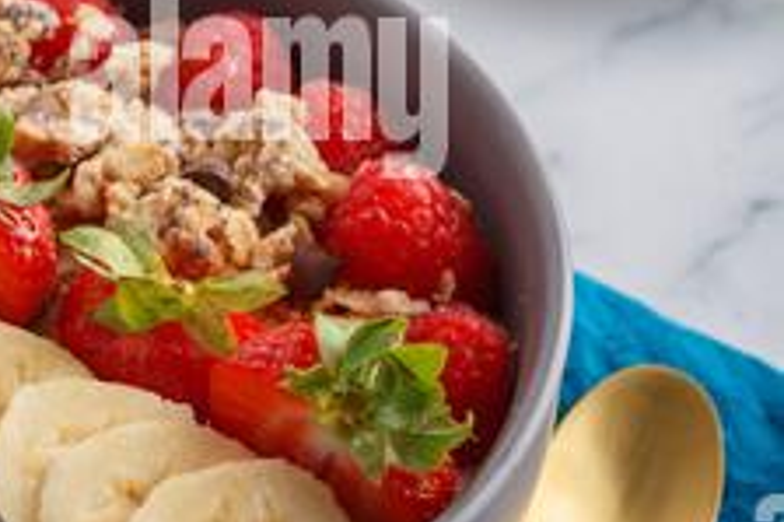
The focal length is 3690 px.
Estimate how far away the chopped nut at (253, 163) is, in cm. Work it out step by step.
Edges: (184, 174), (342, 174)
True size ≈ 2.5 cm
Size in pixels = 342 - 184 = 158 px
Depth = focal length × true size / size in pixels = 3690 × 2.5 / 158 = 58.4 cm
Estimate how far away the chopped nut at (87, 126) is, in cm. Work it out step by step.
Edges: (15, 139), (173, 118)
True size ≈ 2.6 cm
Size in pixels = √((173 - 15)² + (139 - 118)²) = 159 px
Depth = focal length × true size / size in pixels = 3690 × 2.6 / 159 = 60.3 cm
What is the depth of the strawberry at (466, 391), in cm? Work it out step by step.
Edges: (430, 308), (488, 450)
True size ≈ 2.3 cm
Size in pixels = √((488 - 430)² + (450 - 308)²) = 153 px
Depth = focal length × true size / size in pixels = 3690 × 2.3 / 153 = 55.5 cm
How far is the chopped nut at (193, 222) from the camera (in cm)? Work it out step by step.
Edges: (113, 187), (255, 266)
True size ≈ 2.5 cm
Size in pixels = √((255 - 113)² + (266 - 187)²) = 162 px
Depth = focal length × true size / size in pixels = 3690 × 2.5 / 162 = 56.9 cm
